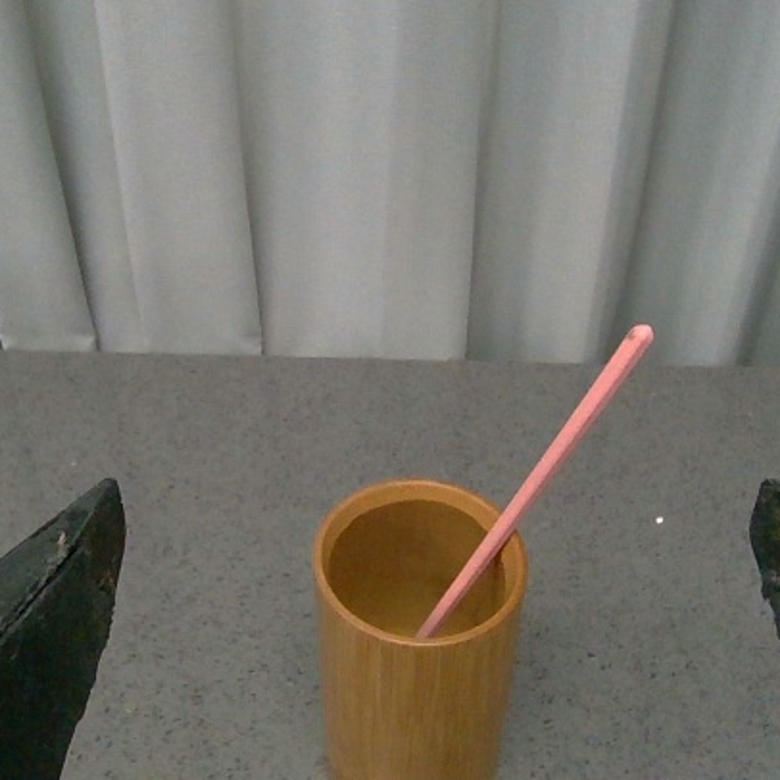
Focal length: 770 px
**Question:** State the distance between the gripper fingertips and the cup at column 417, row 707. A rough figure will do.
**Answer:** About 21 centimeters.

